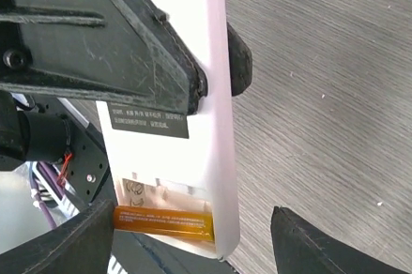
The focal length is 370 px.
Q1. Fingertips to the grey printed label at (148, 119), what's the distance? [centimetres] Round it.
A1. 4 centimetres away.

